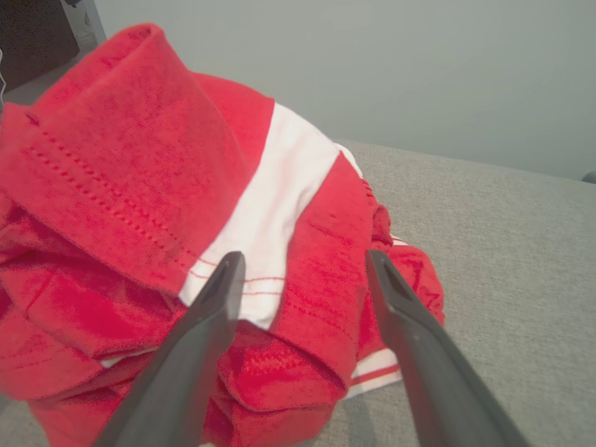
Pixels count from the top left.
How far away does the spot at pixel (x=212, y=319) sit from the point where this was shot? 7.7 centimeters.
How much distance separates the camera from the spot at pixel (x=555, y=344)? 15.9 centimeters.
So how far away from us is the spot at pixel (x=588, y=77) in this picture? 42.9 centimeters.
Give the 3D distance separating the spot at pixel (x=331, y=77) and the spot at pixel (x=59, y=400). 55.7 centimeters.
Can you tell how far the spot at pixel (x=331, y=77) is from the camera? 54.0 centimeters.
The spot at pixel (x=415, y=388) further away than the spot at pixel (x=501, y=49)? No.
